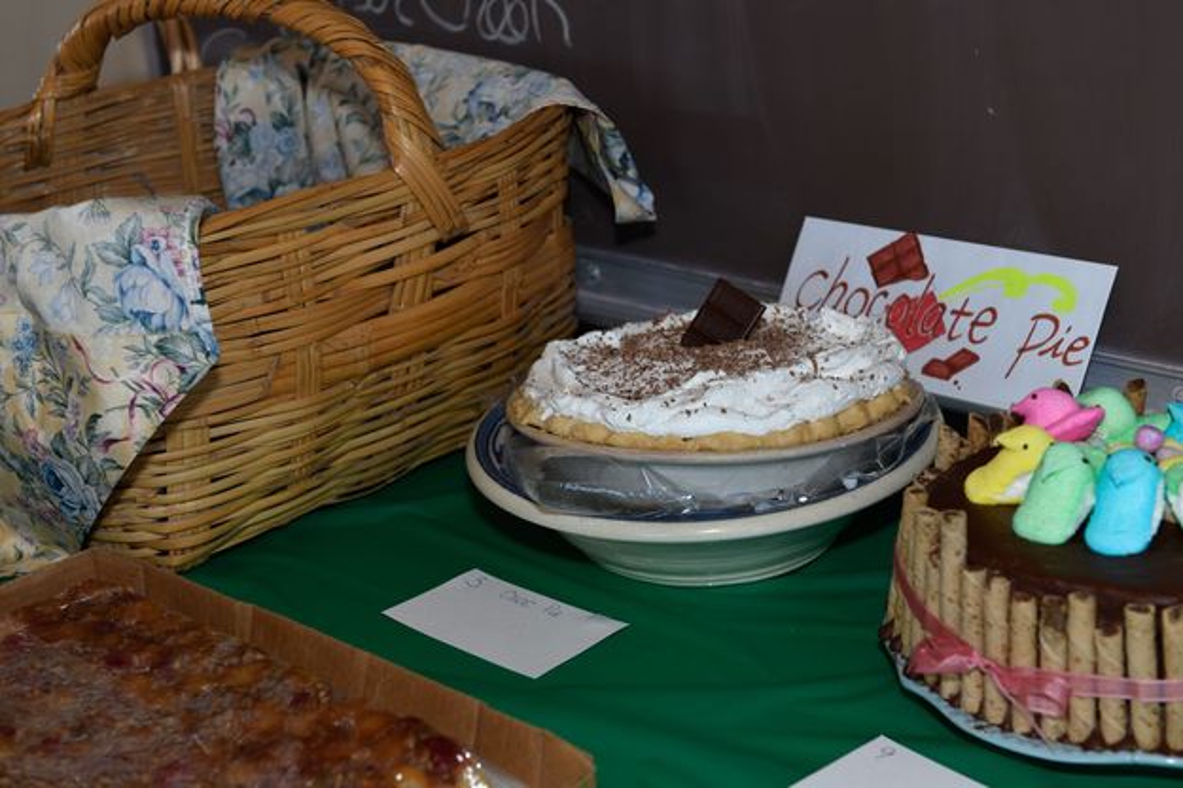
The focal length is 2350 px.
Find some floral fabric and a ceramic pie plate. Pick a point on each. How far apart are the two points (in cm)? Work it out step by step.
Floral fabric: pixel (343, 135), depth ≈ 178.5 cm
Ceramic pie plate: pixel (693, 533), depth ≈ 129.7 cm
Gap across the image ≈ 36.7 cm
Depth gap = 178.5 - 129.7 = 48.8 cm
Distance = sqrt(gap across the image^2 + depth gap^2) = sqrt(36.7^2 + 48.8^2) = 61.1 cm
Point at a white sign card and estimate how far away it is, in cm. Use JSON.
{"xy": [958, 307], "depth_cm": 150.0}
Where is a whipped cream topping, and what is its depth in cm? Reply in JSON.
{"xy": [716, 376], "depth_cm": 133.6}
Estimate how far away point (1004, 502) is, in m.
1.199
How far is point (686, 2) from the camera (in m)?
1.624
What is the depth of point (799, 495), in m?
1.318
